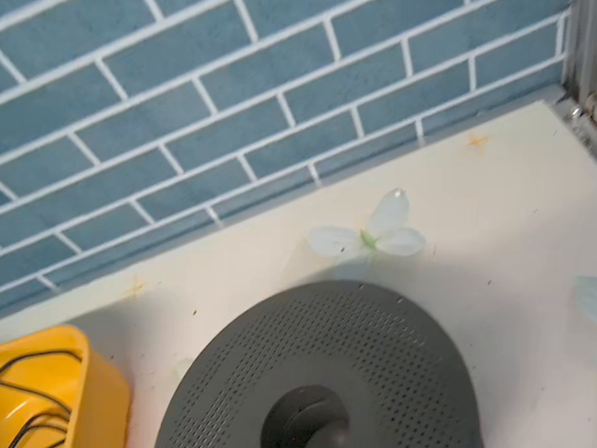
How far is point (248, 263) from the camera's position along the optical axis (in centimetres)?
44.9

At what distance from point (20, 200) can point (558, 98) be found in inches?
21.99

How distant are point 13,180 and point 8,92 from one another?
8.8cm

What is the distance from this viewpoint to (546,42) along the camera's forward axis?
1.458 feet

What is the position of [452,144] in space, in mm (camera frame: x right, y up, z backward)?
(159, 72, -446)

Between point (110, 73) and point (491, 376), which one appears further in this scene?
point (110, 73)

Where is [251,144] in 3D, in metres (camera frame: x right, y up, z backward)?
(-0.043, 0.071, -0.482)

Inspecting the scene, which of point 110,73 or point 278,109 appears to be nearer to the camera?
point 110,73

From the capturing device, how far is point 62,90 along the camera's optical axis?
432mm

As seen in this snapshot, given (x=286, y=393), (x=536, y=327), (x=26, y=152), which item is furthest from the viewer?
(x=26, y=152)

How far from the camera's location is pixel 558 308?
0.296 metres

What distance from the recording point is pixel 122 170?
0.486 metres

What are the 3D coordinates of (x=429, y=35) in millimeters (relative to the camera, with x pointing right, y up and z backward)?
(126, 161, -431)

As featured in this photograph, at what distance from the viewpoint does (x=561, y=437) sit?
24.0 cm

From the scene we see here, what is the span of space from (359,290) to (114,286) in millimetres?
319

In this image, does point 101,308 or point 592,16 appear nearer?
point 592,16

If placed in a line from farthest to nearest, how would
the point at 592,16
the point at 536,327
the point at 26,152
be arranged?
the point at 26,152
the point at 592,16
the point at 536,327

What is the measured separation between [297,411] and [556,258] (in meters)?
0.228

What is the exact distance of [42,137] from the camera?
45.7 centimetres

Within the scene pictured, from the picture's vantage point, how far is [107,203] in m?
0.510

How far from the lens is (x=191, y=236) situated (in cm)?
53.8

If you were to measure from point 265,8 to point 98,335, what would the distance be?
32.7cm

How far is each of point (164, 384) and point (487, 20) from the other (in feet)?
1.408
